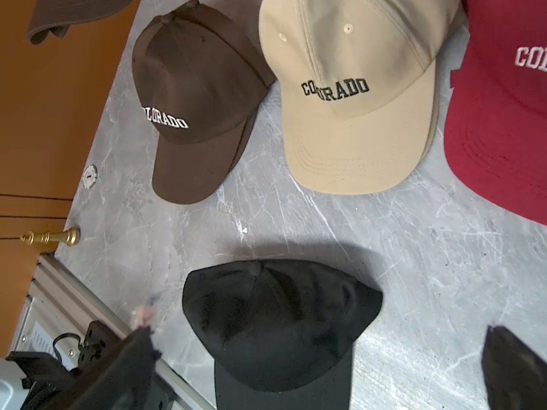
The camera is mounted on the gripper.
[request] Is the beige cap at (360,3) on the gripper's right or left side?
[reply] right
[request] What distance is the plain black fabric baseball cap at (277,317) from the robot's fingertips? Don't use digits.
[reply] twenty-three centimetres
[request] Left or right of the gripper: the brown cap at (204,78)?
[reply] left
[request] From what the wrist cam shows, up or down to be dead-on the beige cap at (360,3)?
[reply] up
[request] By how much should the gripper move forward to bring its tips level with the beige cap at (360,3)? Don't use digits.
[reply] twenty-five centimetres
[request] what is distance of the brown cap at (204,78) to the camera
Don't use digits.
[reply] thirty-nine centimetres
